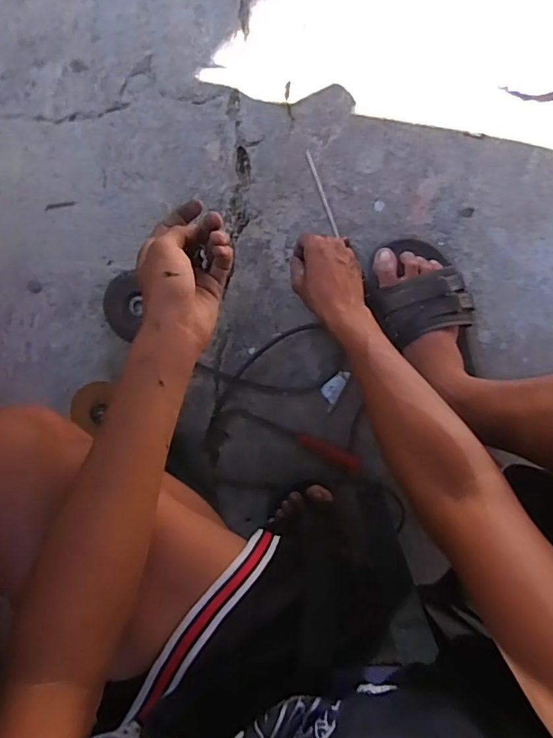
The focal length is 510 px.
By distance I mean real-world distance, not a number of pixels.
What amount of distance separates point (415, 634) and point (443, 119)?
57.3 cm

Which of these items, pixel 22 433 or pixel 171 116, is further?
pixel 171 116

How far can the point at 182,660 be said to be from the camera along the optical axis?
42.1cm

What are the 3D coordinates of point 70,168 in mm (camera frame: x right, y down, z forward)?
(-271, -265, 663)

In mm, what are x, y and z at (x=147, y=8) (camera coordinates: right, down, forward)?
(-161, -451, 613)

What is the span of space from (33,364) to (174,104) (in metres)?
0.40

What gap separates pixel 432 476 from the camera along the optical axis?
41.8 centimetres

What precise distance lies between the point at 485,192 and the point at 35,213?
1.948 ft

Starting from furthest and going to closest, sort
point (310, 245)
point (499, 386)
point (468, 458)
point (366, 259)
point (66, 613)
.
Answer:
point (366, 259) > point (310, 245) > point (499, 386) > point (468, 458) > point (66, 613)

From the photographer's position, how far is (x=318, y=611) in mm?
464

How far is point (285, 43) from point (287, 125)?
98mm

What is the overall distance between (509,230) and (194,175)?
1.376 ft

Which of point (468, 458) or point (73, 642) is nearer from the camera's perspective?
point (73, 642)

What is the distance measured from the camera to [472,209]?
648 mm

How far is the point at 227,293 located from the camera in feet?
2.27

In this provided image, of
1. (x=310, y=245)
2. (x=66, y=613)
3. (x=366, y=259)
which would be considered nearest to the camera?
(x=66, y=613)

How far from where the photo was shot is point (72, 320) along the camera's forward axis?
0.71 m

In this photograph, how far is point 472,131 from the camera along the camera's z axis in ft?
2.05

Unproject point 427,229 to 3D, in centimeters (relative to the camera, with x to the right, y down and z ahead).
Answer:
(20.0, -18.6, 66.2)

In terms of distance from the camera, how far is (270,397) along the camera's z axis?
28.20 inches

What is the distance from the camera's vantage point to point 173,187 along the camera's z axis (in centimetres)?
66.2

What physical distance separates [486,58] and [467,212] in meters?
0.19

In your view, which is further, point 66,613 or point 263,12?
point 263,12
